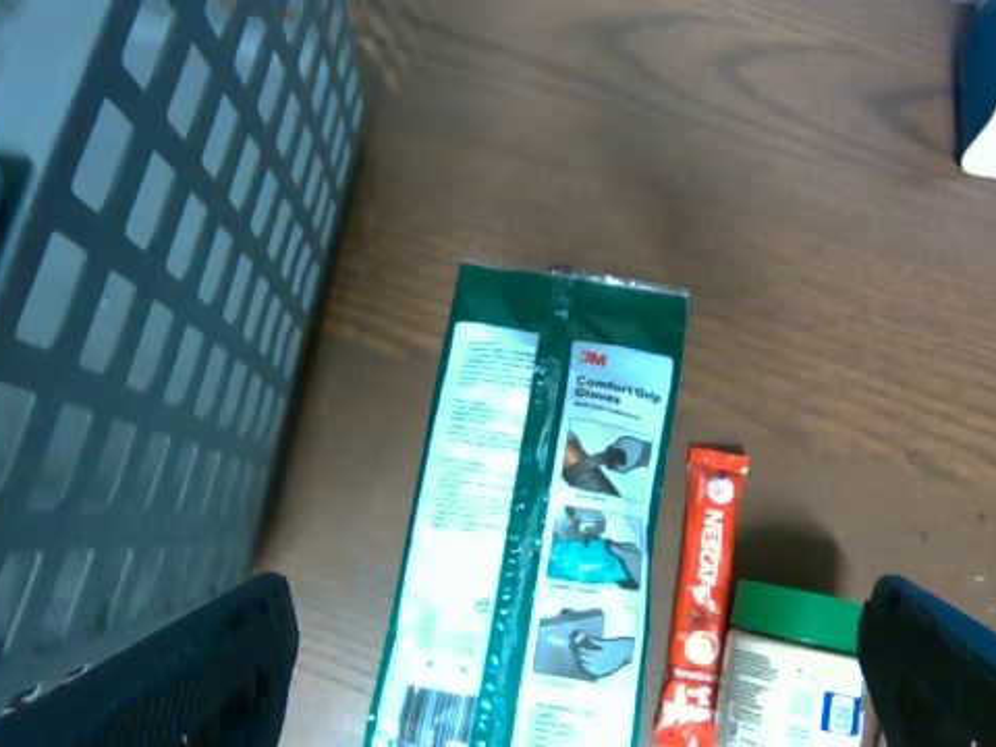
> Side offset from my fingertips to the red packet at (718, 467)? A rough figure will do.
8 centimetres right
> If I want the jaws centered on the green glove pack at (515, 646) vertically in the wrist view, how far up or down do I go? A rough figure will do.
20 centimetres down
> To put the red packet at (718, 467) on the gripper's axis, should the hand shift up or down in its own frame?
down
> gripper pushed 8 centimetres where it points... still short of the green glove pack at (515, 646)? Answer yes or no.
yes
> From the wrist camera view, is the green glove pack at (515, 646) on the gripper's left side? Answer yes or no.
yes
